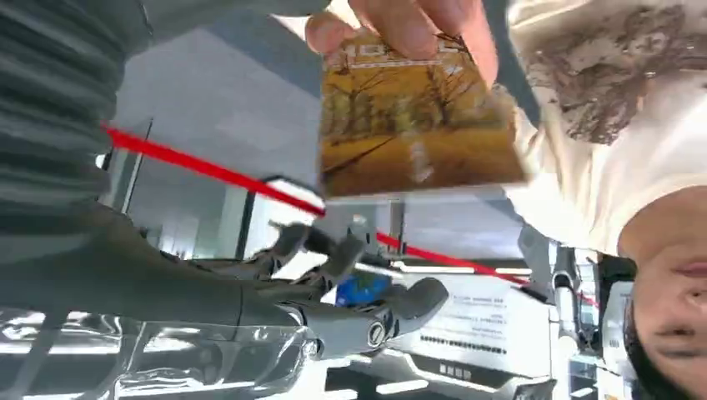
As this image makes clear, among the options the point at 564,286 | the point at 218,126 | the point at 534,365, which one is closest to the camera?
the point at 564,286

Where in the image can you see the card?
[418,125]

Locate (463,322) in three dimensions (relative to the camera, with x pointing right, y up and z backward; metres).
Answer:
(2.039, -2.231, -6.671)

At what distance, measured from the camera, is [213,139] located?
2865 millimetres

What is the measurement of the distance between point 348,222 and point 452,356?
6.22 meters

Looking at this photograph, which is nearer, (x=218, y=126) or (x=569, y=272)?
(x=569, y=272)

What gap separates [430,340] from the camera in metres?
6.99

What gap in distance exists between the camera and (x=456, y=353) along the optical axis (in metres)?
6.59

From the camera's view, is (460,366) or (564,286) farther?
(460,366)

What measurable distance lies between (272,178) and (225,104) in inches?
53.01

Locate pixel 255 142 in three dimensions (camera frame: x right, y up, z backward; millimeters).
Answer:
(-774, 471, -2836)

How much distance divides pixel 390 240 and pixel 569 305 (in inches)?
34.91

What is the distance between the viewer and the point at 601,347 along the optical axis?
59.79 inches

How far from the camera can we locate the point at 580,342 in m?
1.61

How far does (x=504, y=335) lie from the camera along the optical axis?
6.12 m

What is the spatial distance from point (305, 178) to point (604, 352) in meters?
2.68

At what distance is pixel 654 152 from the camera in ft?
1.74

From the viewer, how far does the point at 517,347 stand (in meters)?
5.93
